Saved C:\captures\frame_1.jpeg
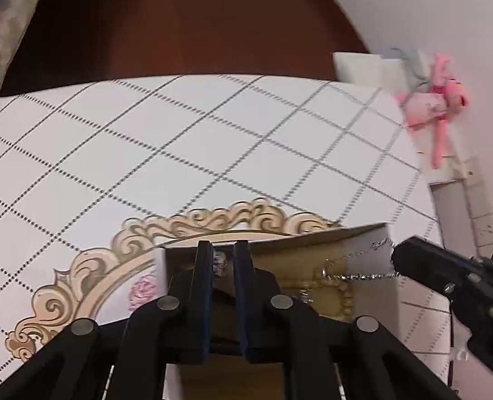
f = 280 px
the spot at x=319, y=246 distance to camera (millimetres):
258
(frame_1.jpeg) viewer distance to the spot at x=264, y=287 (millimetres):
91
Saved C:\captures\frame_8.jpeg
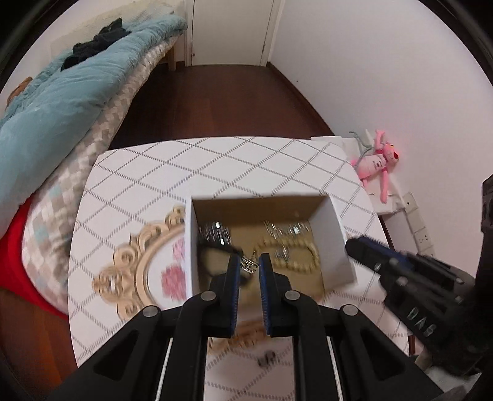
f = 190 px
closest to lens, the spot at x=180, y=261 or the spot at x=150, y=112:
spot at x=180, y=261
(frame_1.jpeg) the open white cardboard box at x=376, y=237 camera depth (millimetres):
217
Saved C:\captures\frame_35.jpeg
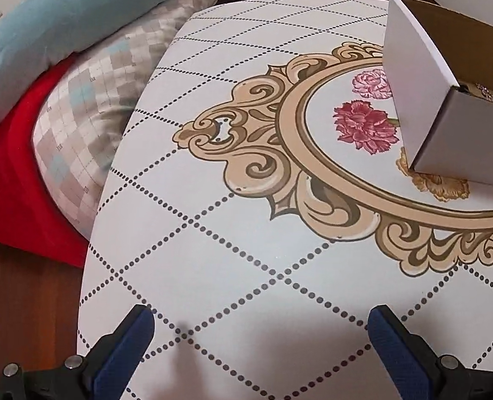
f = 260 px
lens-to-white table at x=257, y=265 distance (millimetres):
135
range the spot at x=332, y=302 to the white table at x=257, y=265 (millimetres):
44
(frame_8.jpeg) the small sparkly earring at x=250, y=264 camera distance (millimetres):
230
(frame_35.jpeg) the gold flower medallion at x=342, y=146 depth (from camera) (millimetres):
154
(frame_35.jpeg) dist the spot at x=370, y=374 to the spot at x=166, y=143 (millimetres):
199
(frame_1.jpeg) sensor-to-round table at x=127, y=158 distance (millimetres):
238
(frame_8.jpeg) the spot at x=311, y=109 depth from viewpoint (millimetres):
1220
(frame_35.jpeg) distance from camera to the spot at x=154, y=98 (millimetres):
219
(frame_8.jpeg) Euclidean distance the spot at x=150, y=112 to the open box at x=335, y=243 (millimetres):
1360
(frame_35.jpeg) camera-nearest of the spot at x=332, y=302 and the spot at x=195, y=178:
spot at x=332, y=302
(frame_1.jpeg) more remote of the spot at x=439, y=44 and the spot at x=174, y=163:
spot at x=439, y=44
